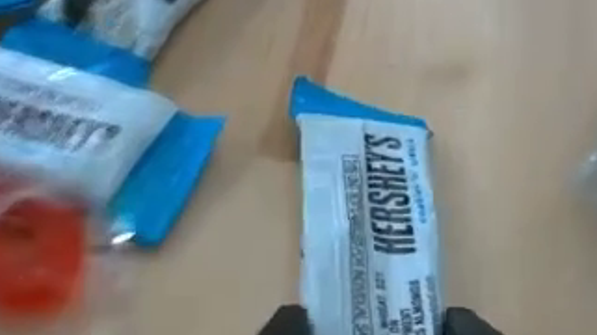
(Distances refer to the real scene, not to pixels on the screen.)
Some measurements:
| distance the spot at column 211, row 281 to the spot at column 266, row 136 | 4 cm |
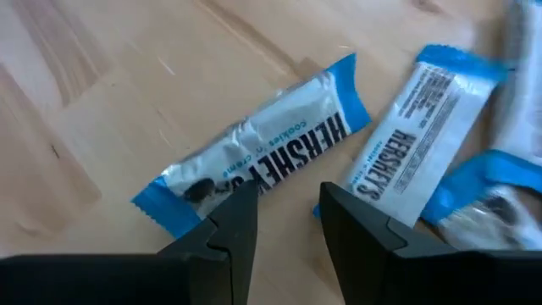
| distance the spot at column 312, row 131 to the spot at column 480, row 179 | 6 cm |
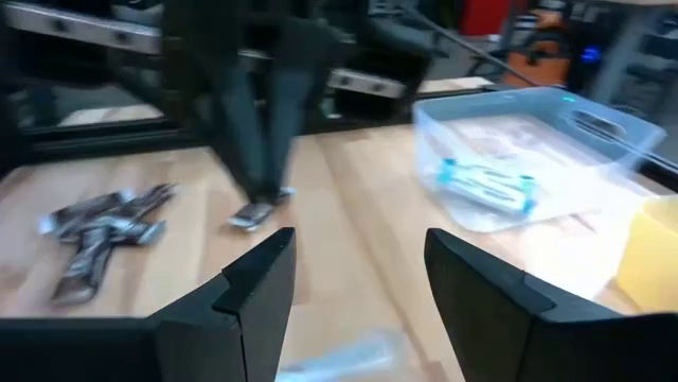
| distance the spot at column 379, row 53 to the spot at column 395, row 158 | 25 cm |
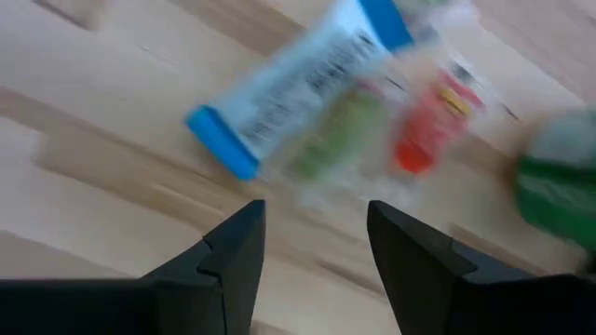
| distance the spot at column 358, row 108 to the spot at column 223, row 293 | 10 cm |
